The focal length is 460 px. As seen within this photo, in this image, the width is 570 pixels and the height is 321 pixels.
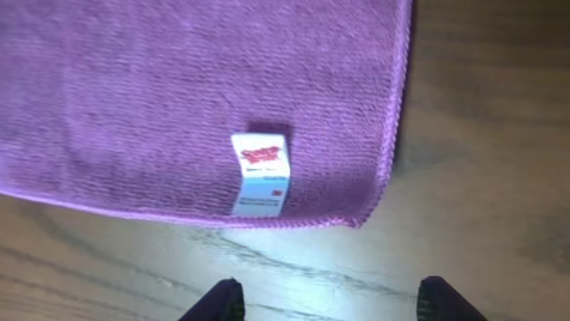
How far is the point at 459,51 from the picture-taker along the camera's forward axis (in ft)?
0.520

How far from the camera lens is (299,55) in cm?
17.6

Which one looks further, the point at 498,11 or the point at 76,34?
the point at 76,34

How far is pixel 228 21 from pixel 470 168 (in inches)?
4.31

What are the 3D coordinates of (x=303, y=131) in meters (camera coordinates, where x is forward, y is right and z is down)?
(0.181, 0.008, -0.012)

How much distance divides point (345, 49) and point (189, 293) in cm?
13.2

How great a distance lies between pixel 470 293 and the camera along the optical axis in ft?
0.582

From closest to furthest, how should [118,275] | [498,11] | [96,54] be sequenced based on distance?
[498,11]
[96,54]
[118,275]

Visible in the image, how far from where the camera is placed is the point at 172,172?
203 mm

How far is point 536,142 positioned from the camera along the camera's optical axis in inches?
6.20

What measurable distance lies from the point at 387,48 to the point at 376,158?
0.137 feet

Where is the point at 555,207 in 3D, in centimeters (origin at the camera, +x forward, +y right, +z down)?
(16.1, 10.0, 1.8)

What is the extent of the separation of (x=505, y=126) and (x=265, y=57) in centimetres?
9.5

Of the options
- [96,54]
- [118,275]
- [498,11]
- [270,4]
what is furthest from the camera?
[118,275]

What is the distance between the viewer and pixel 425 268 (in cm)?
18.0

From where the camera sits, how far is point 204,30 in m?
0.185

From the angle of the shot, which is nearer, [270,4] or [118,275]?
[270,4]

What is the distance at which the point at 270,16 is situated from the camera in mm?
176

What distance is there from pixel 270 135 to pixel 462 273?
94mm

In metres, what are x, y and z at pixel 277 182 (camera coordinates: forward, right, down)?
(0.187, -0.002, 0.009)

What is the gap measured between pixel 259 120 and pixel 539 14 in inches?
4.33

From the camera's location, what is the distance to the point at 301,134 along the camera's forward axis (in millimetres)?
181
